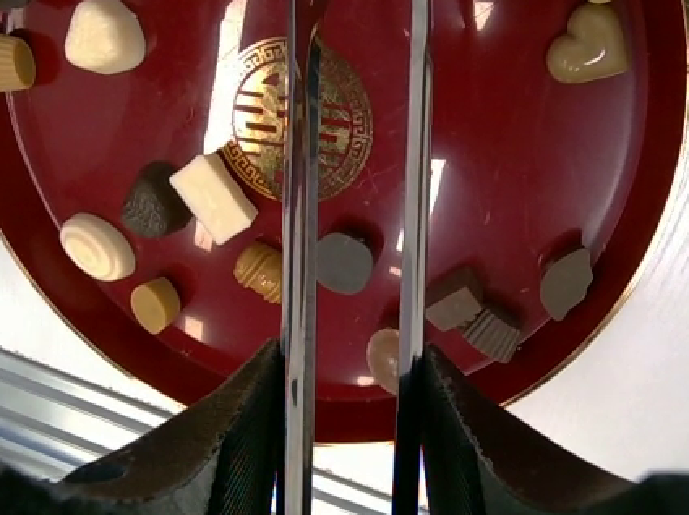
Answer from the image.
[request] Across, is the chocolate at pixel (156, 211) bigger than 1 centimeter? Write 1 for yes and 0 for no.
[reply] 1
[request] Give the 3D distance separating the chocolate at pixel (156, 211) and the red plate at pixel (545, 162). Answer in a sentence.
[reply] Taking depth into account, the chocolate at pixel (156, 211) and the red plate at pixel (545, 162) are 17 centimeters apart.
